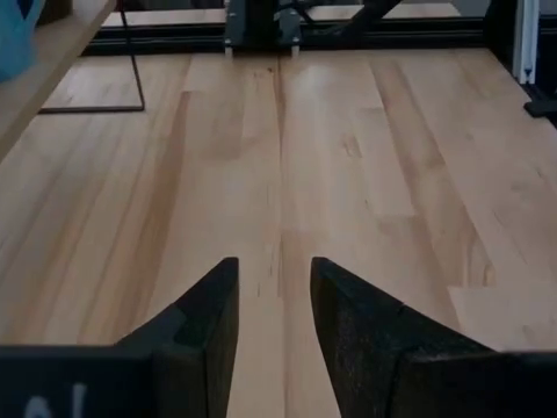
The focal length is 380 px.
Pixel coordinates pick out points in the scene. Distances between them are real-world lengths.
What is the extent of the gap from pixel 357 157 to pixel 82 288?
317mm

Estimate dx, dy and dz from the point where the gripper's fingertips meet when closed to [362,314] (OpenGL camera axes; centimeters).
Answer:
(1.5, 0.0, 3.7)

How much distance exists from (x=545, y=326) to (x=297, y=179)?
0.815ft

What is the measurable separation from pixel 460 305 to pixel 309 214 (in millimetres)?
152

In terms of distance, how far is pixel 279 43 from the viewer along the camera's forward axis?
0.59m

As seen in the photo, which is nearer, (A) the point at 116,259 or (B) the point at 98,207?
(A) the point at 116,259

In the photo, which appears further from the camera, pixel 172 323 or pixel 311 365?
pixel 311 365

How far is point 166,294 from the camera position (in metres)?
0.31

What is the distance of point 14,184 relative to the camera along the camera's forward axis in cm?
39.8

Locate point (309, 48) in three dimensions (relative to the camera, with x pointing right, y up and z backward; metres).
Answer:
(0.048, 0.260, -0.616)

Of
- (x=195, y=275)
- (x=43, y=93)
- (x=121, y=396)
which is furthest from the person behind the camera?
(x=195, y=275)

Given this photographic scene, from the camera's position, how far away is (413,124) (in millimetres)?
485

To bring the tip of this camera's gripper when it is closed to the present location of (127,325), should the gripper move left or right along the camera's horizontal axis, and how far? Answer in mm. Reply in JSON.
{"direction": "left", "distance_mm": 123}

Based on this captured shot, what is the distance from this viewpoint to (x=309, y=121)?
0.49m

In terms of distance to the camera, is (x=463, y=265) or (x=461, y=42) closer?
(x=463, y=265)

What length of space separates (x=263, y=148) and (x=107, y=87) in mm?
273

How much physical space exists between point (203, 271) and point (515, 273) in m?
0.27

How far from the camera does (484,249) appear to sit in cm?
35.7

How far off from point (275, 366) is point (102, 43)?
1.924ft

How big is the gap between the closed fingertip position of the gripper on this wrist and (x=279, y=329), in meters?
0.20

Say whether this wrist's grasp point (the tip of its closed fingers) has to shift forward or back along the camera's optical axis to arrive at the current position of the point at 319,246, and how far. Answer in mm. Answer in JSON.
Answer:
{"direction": "forward", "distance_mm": 243}

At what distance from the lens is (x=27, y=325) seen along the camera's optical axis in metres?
0.29

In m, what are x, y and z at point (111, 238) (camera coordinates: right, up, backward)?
(-0.162, -0.029, -0.351)

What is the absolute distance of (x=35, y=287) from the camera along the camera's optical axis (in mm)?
312

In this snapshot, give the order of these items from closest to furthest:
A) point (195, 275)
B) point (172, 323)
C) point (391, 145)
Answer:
point (172, 323) < point (195, 275) < point (391, 145)

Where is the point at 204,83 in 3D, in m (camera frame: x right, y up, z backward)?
(-0.110, 0.186, -0.548)

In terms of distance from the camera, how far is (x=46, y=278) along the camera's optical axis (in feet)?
1.05
